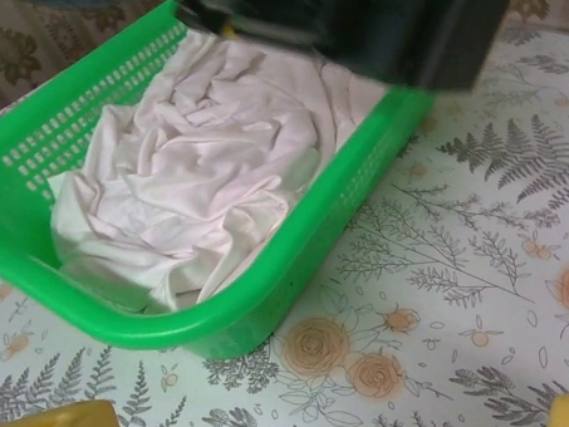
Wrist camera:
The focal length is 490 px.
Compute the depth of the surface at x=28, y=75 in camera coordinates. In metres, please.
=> I'd say 0.677 m.
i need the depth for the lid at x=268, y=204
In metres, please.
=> I'd need a view that shows the lid, and this one doesn't.
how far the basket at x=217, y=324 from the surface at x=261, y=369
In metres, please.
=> They're about 0.096 m apart.
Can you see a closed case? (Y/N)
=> N
